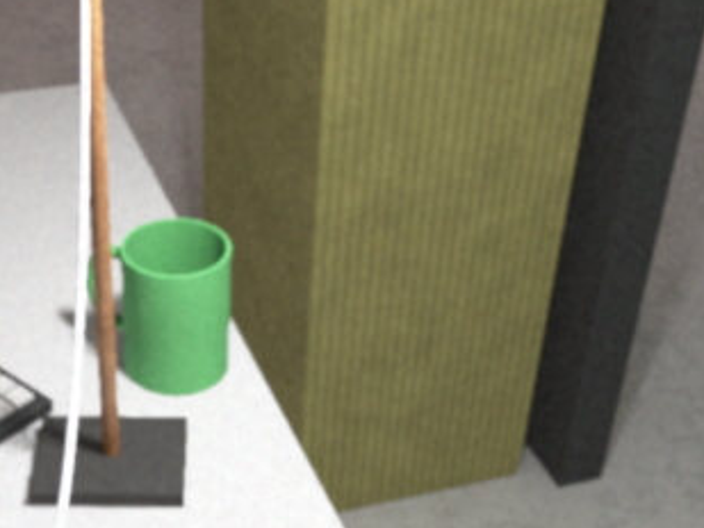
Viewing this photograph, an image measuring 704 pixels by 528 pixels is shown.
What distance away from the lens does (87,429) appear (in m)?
0.960

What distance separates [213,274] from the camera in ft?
3.199

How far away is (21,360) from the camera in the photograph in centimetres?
104.4

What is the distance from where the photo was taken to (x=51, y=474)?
91.8cm

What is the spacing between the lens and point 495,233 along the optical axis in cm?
199.6

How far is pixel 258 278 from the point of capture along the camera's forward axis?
2.162 m

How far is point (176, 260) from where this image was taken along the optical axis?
1045 mm

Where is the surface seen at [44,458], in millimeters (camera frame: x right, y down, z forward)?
(-211, 134, 931)

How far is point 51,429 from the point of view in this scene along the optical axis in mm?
957

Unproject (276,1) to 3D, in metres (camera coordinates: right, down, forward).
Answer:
(-0.102, -0.354, 1.873)

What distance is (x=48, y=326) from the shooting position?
1.083 meters
